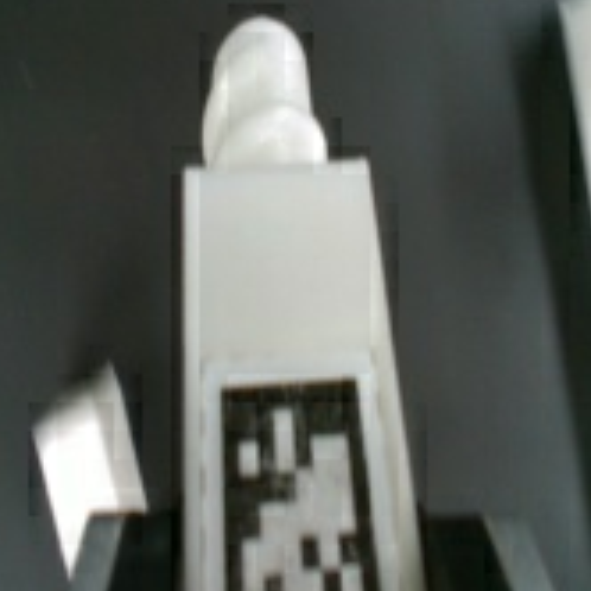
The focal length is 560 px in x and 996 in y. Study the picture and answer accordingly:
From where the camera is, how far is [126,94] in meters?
0.207

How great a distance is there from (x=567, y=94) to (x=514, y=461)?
84mm

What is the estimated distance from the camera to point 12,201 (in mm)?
206

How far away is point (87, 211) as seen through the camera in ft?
0.686

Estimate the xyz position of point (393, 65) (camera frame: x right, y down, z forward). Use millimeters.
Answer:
(38, -50, 217)

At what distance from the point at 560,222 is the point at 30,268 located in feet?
0.677

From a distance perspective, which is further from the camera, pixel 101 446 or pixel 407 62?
pixel 407 62

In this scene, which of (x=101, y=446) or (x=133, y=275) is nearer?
(x=101, y=446)

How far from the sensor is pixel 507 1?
0.720 feet

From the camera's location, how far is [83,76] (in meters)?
0.205

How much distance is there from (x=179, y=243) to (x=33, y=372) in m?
0.062

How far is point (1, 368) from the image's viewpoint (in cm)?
21.0

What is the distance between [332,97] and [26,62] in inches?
4.53

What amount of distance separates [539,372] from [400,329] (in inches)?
2.25

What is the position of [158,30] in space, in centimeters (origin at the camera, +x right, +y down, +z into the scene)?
(-5.1, -5.6, 20.7)

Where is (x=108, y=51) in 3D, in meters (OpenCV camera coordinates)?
(-0.070, -0.051, 0.205)

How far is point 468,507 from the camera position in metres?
0.236

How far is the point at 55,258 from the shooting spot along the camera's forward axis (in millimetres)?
209

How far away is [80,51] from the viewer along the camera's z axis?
0.204 m

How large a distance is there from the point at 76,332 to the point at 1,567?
0.196 feet
